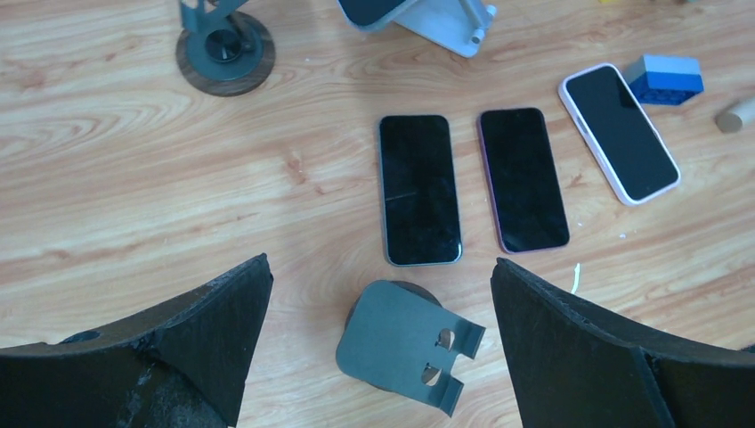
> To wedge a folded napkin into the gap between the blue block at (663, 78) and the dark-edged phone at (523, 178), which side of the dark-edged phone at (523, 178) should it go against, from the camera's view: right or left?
right
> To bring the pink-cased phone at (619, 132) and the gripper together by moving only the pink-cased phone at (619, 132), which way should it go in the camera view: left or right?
left
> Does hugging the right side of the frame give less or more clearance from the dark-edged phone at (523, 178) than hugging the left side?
less
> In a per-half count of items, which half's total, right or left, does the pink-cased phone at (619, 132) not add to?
left
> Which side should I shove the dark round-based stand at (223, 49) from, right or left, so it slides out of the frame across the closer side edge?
right
